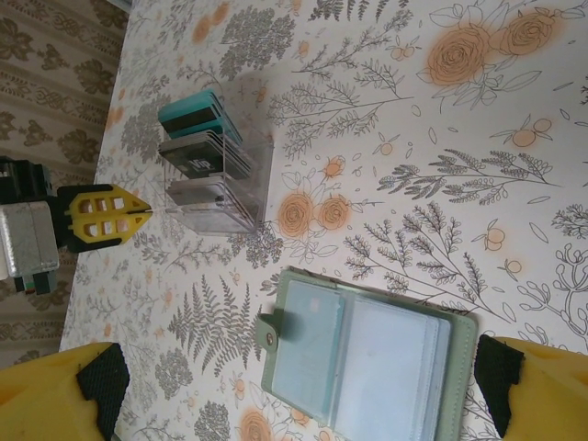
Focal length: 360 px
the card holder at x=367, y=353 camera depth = 246 mm.
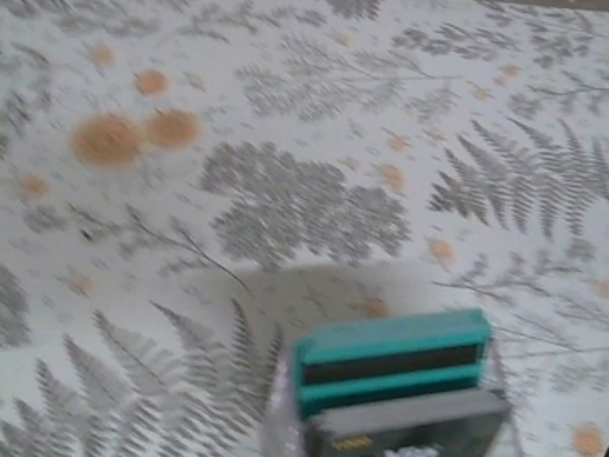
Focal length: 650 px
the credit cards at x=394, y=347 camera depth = 284 mm.
